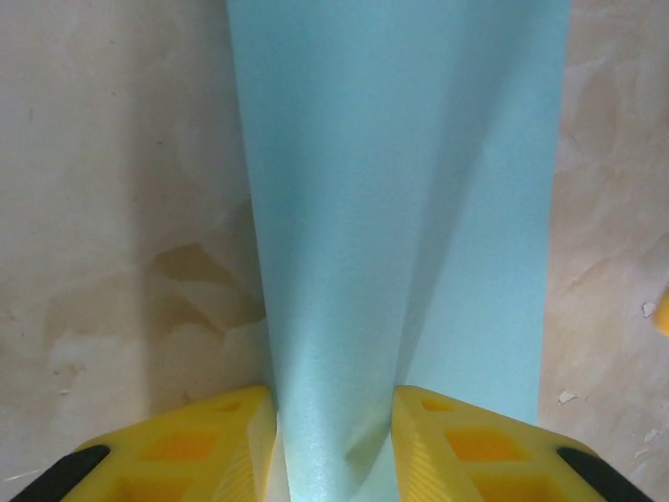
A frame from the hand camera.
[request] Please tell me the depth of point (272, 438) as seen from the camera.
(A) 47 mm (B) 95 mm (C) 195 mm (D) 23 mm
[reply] (B)
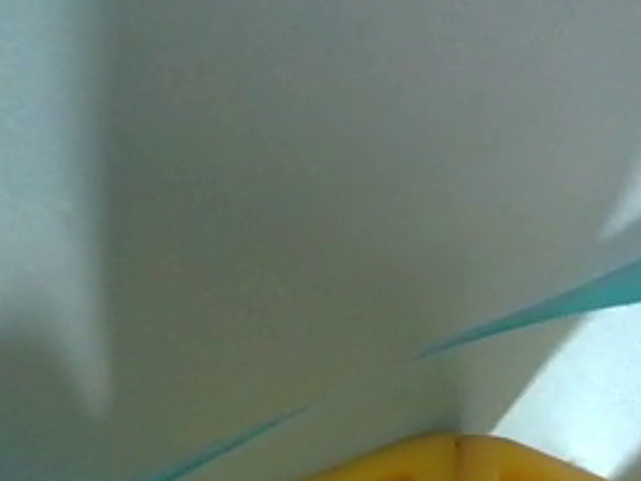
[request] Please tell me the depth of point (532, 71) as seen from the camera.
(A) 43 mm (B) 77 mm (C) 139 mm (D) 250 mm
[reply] (B)
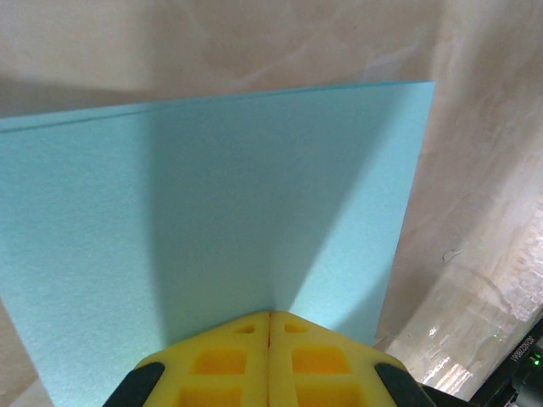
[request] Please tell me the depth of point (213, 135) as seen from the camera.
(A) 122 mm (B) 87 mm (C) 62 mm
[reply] (C)
